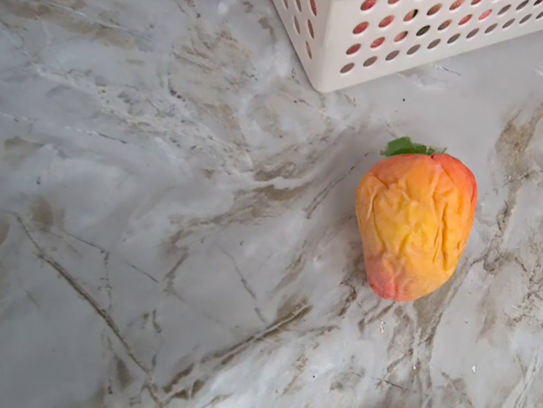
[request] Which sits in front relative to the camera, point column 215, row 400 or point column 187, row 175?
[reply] Point column 215, row 400.
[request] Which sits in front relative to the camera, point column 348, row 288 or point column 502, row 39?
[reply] Point column 348, row 288.
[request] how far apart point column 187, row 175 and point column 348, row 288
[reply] 0.099 m.
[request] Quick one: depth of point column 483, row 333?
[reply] 0.234 m.
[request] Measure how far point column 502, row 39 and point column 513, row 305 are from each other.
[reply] 0.171 m.
